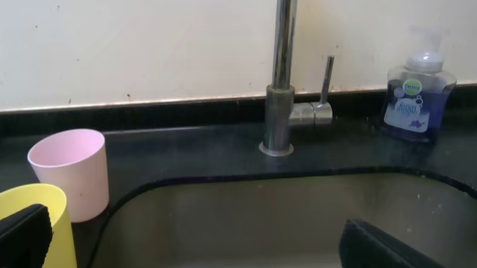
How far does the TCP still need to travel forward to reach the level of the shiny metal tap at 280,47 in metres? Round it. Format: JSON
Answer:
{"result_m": 0.30}
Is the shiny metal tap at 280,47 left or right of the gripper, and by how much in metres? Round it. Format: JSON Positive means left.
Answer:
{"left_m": -0.10}
